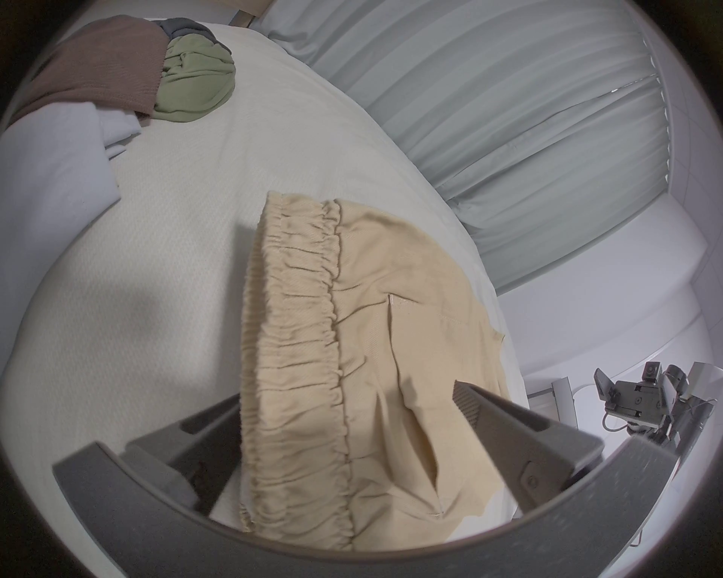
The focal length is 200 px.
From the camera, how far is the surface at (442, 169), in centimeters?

103.1 cm.

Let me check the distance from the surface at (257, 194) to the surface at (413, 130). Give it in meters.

1.127 m.

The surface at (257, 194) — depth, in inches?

4.6 in.

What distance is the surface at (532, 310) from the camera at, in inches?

59.7 in.

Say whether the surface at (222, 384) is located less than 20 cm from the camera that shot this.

Yes.

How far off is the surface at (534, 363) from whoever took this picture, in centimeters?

146.0 cm.

